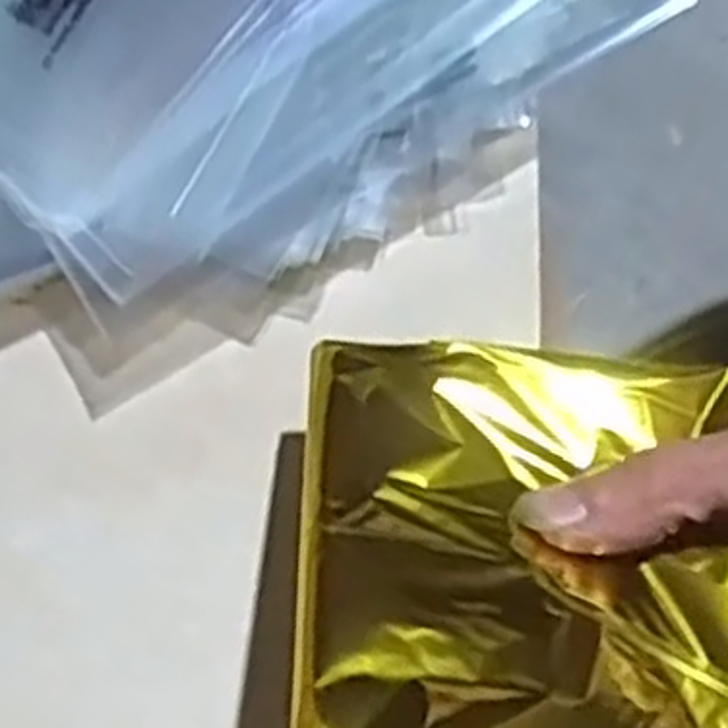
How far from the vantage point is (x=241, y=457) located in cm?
37.0

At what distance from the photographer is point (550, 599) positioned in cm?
29.6

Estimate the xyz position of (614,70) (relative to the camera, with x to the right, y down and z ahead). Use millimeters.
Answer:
(264, -307, 1357)

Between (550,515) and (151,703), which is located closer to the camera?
(550,515)

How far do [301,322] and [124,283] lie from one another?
5.3 cm

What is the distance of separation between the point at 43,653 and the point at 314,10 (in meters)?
0.208

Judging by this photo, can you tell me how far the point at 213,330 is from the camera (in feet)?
1.282

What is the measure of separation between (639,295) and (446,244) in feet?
3.133

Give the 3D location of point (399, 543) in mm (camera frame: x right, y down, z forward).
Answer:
(8, 42, 298)

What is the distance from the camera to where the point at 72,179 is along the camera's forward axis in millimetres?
387

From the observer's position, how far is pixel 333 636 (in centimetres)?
27.4

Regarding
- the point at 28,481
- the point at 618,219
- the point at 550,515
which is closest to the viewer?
the point at 550,515

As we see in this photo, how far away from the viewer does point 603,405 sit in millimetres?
339

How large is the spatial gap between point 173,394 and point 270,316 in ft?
0.121

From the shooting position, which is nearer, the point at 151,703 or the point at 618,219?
the point at 151,703

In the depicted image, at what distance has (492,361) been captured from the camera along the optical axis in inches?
13.25

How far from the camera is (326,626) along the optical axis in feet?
0.904

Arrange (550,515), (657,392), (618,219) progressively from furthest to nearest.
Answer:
1. (618,219)
2. (657,392)
3. (550,515)

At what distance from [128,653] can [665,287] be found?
1.053 m

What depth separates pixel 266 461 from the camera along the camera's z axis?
1.210 feet

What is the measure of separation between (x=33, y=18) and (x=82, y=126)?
4.8 centimetres

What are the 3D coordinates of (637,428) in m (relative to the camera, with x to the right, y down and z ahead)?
(0.073, 0.017, 0.338)

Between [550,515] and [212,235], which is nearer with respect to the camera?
[550,515]
